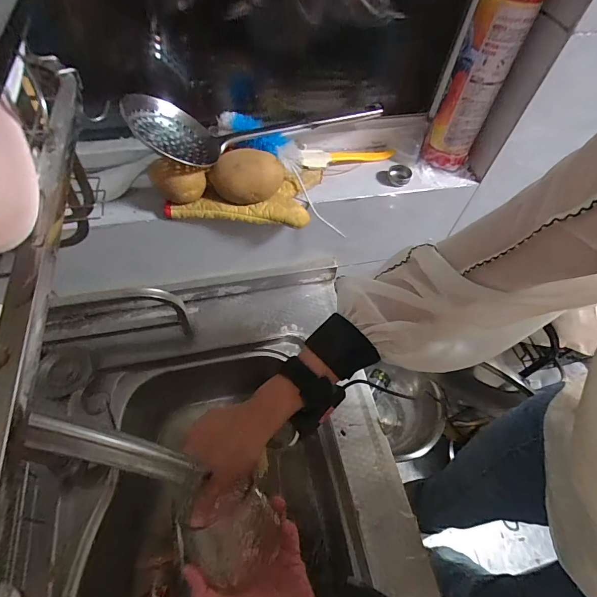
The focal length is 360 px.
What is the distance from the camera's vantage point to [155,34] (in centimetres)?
56.2

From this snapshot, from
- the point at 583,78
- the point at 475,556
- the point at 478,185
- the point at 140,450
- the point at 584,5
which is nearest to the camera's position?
the point at 140,450

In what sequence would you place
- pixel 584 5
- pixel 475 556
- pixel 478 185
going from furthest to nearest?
pixel 475 556 > pixel 478 185 > pixel 584 5

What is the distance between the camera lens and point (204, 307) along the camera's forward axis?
0.652 m

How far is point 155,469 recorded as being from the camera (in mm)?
260

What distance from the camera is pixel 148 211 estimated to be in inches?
20.44

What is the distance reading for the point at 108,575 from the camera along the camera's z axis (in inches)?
21.52

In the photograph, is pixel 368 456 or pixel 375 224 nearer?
pixel 368 456

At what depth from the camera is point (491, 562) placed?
44.41 inches

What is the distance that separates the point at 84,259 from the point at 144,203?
0.122m

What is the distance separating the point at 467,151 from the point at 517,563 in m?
1.196

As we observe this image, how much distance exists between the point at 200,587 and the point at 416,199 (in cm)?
57.7

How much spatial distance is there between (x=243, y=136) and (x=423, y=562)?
62.6 cm

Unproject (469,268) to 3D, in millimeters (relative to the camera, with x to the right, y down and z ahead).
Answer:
(153, -28, 327)

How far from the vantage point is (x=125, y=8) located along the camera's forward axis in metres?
0.497

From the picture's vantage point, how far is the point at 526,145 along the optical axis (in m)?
0.542

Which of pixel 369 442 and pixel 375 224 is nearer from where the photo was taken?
pixel 369 442

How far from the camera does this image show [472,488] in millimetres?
613

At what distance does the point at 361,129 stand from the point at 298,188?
161 millimetres

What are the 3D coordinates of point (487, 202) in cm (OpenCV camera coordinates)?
(32.3, -16.6, 62.5)

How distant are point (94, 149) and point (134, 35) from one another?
0.569 ft

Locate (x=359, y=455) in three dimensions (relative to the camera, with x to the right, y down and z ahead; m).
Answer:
(0.090, 0.235, 0.545)
